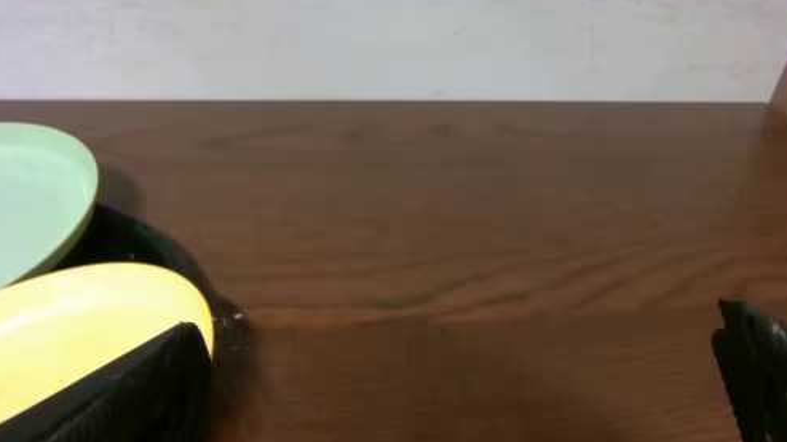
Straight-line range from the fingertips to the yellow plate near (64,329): 28.0 centimetres.
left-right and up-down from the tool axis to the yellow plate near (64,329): 20.8 centimetres to the left, 12.3 centimetres down.
